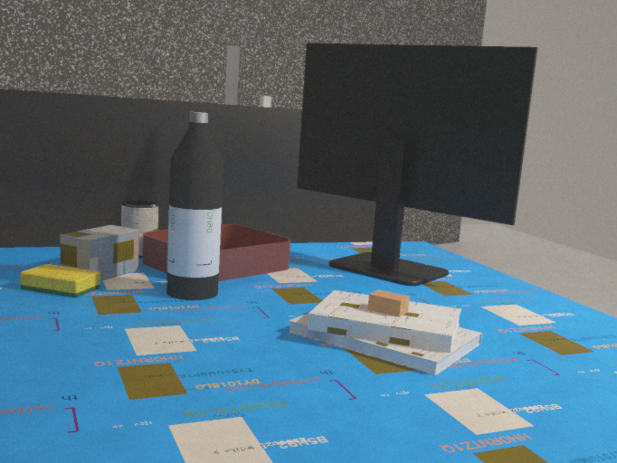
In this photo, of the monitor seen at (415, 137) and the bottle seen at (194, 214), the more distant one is the monitor.
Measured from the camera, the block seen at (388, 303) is 1.03 m away.
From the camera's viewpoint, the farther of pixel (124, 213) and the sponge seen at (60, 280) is pixel (124, 213).
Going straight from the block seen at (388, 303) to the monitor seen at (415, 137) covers 0.50 m.
